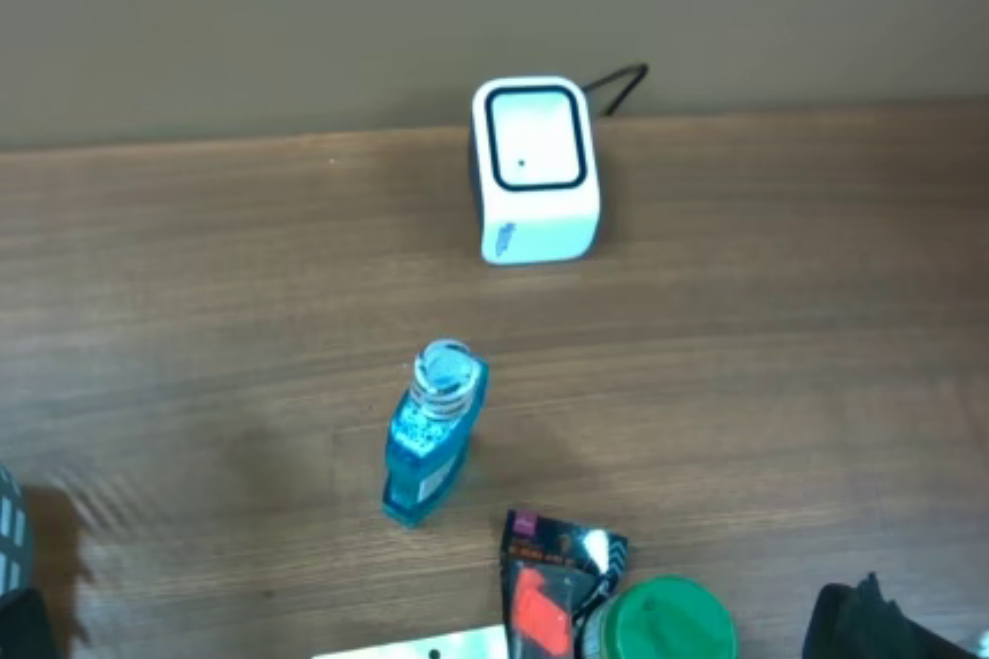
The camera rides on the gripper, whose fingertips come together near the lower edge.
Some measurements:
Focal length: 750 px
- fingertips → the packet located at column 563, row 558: 39.7 cm.
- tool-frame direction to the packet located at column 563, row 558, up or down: Down.
